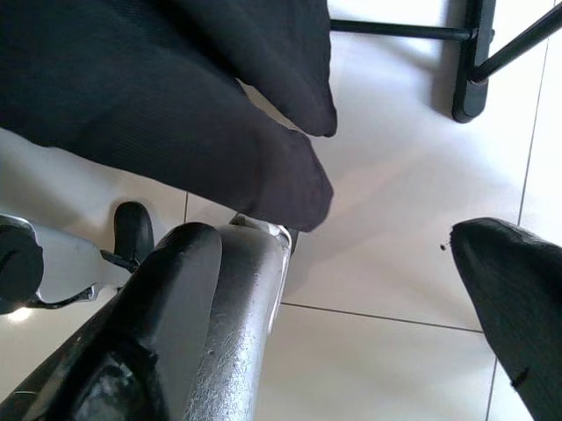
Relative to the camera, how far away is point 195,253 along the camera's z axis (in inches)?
3.12

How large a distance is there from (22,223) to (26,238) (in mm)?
15

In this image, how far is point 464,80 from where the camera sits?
538 millimetres

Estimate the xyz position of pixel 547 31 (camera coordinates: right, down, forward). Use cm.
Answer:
(27.1, -17.9, 36.3)

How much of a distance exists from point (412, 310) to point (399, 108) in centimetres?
33.2

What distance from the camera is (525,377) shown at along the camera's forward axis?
0.07 m

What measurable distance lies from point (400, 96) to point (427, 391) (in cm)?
49.1

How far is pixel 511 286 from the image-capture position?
0.07 meters

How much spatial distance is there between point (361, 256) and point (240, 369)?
1.594 feet

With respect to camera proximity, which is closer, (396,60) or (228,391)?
(228,391)

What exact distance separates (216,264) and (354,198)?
0.50 m

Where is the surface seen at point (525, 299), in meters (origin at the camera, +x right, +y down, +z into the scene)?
(0.048, 0.018, 0.069)

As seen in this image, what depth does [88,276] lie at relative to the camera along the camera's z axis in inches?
17.08

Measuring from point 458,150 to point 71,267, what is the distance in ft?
1.86

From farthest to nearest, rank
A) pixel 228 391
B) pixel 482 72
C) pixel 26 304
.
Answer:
pixel 482 72 > pixel 26 304 > pixel 228 391

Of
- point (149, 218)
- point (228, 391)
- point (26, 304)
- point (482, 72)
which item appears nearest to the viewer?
point (228, 391)

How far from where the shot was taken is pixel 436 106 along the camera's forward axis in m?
0.56

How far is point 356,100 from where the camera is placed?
22.26 inches

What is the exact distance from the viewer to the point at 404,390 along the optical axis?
60.0 cm

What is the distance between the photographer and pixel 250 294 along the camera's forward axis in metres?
0.17

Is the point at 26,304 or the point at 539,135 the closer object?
the point at 26,304

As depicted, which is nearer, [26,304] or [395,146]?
[26,304]

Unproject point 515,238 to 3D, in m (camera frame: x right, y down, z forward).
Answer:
(0.051, 0.007, 0.077)
